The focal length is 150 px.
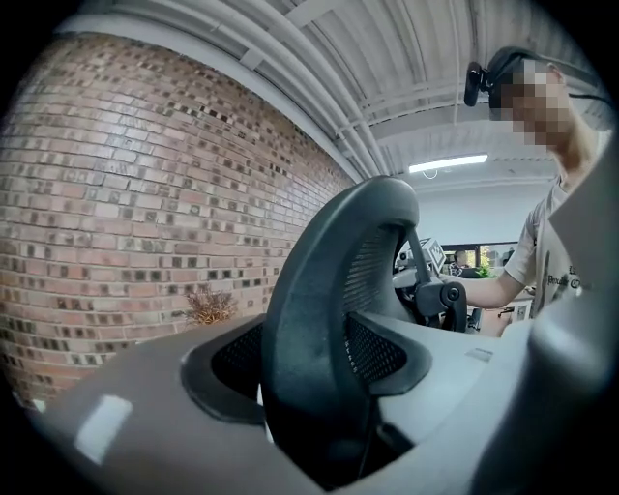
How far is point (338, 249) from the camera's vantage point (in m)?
0.075

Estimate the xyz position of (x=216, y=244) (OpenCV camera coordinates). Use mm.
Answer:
(-464, -12, 657)

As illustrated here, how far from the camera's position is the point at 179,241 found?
51.8cm

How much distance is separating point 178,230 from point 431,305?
864mm

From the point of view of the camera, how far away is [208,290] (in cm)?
61.3

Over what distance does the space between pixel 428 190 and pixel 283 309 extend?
349.6 centimetres

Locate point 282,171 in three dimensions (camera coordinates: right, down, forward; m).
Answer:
(-0.199, -0.571, 1.029)

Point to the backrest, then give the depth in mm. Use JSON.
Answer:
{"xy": [323, 309], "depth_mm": 72}

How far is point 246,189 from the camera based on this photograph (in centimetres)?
79.2

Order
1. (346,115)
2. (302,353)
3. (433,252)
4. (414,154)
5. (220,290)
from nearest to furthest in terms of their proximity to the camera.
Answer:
(302,353) < (433,252) < (220,290) < (346,115) < (414,154)

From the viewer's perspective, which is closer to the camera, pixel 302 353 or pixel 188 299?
pixel 302 353

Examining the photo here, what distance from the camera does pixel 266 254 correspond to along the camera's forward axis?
0.897 metres

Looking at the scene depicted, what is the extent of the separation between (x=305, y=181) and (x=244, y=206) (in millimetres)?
667

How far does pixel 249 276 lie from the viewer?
2.605 ft

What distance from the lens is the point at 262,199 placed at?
2.907ft

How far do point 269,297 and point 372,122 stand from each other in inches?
86.42

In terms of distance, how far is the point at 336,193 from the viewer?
1.696 m

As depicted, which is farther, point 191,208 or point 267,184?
point 267,184
